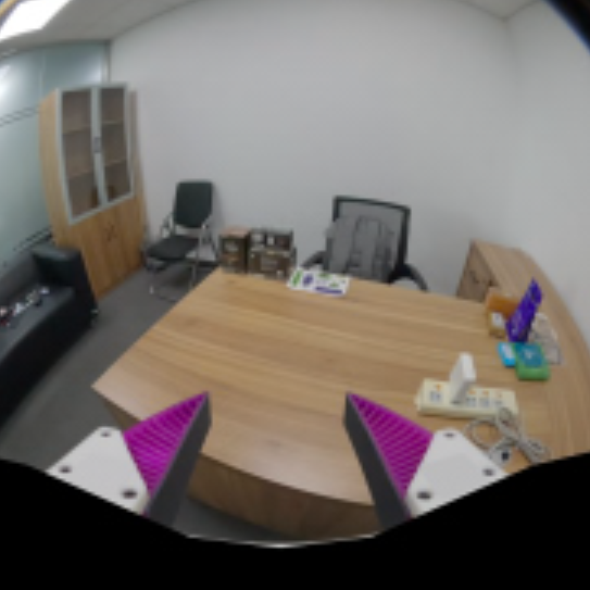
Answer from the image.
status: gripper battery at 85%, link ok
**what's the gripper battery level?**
The gripper battery is at 85%.

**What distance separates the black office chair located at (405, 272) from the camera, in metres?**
1.38 m.

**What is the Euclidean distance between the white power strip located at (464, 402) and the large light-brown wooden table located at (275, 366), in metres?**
0.44 m.

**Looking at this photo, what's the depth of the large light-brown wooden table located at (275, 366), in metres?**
0.64 m.

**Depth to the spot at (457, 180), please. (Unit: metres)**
1.57 m.

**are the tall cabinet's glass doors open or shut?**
shut

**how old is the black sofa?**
Can't tell the sofa's age from a photo.

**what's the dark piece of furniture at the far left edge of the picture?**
It's a black sofa.

